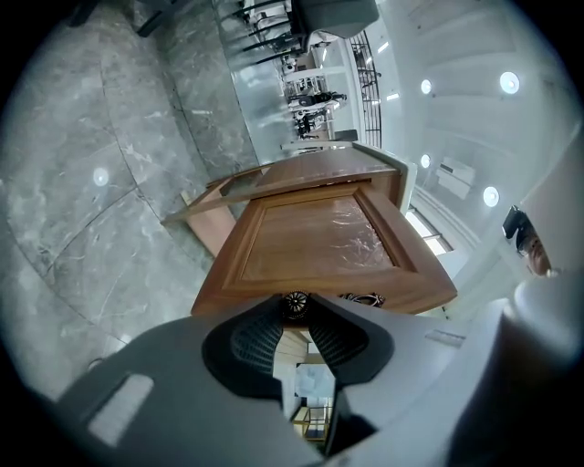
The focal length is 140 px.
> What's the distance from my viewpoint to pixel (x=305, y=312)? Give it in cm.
approximately 10.4 centimetres
